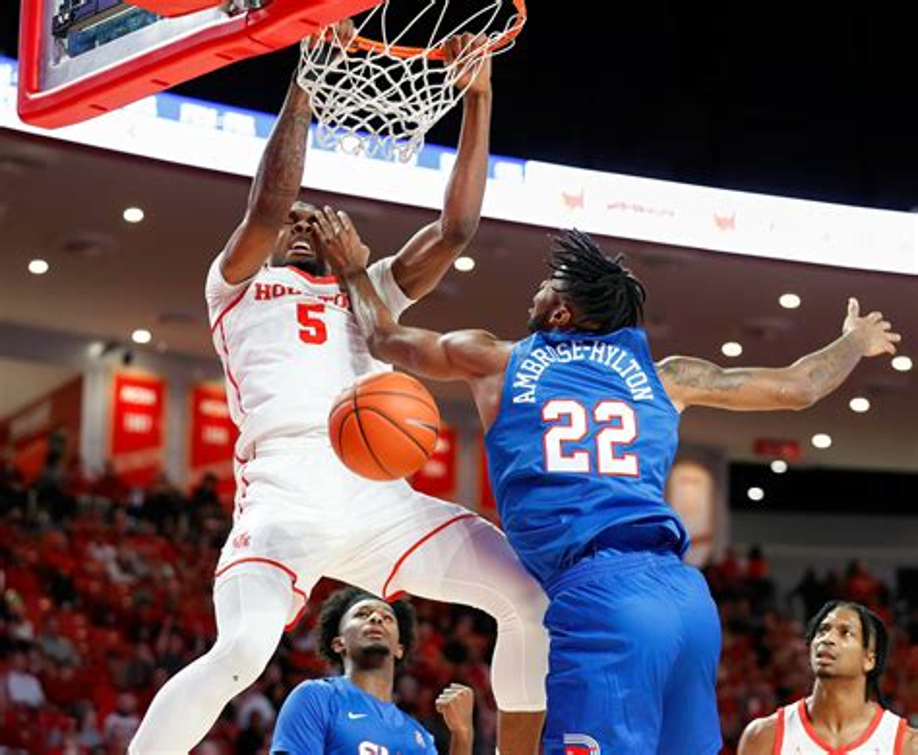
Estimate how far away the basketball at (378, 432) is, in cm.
461.3
